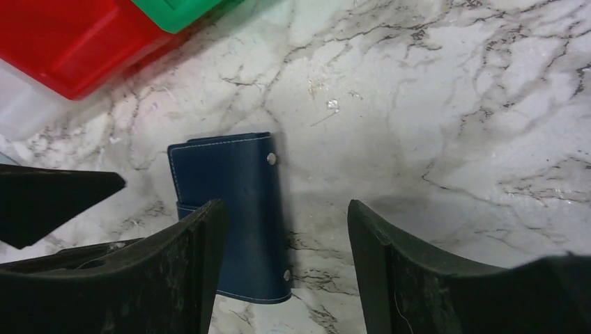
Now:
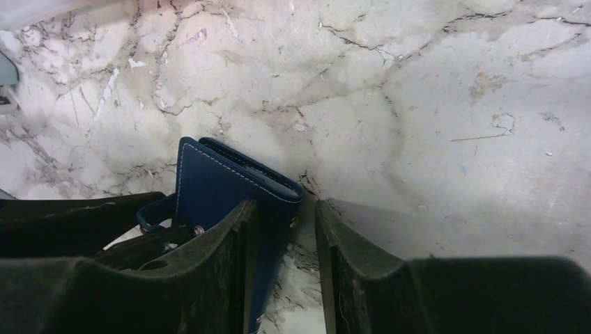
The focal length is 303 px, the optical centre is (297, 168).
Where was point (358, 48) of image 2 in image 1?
[244, 86]
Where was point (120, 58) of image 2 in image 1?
[104, 140]
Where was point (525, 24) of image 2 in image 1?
[321, 46]
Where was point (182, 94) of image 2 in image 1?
[148, 152]
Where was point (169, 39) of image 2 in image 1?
[134, 116]
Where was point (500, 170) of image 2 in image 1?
[342, 135]
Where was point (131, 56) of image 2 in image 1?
[111, 136]
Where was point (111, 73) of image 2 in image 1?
[98, 153]
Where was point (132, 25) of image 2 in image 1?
[109, 114]
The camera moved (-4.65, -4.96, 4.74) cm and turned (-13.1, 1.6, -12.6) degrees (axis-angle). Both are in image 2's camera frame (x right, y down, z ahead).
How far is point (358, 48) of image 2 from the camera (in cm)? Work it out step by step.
In image 1: (244, 86)
Lens distortion: small
Corrected for the turn = (244, 86) rotated by (13.1, -1.6, 12.6) degrees = (259, -7)
Parallax in x = 259 - 358 = -99 px
Pixels from centre = 259 - 297 = -38 px
Depth = (focal length · move right - pixels from centre · move ahead) / parallax = (303 · (-4.65) - (-38) · 4.74) / (-99) = (-1408.95 - (-180.12)) / (-99) = -1228.83 / (-99) = 12.4 cm
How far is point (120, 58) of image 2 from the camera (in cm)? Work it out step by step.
In image 1: (104, 140)
Lens distortion: small
Corrected for the turn = (104, 140) rotated by (13.1, -1.6, 12.6) degrees = (98, 19)
Parallax in y = 19 - 58 = -39 px
Pixels from centre = 19 - 168 = -149 px
Depth = (focal length · move down - pixels from centre · move ahead) / parallax = (303 · (-4.96) - (-149) · 4.74) / (-39) = (-1502.88 - (-706.26)) / (-39) = -796.62 / (-39) = 20.4 cm
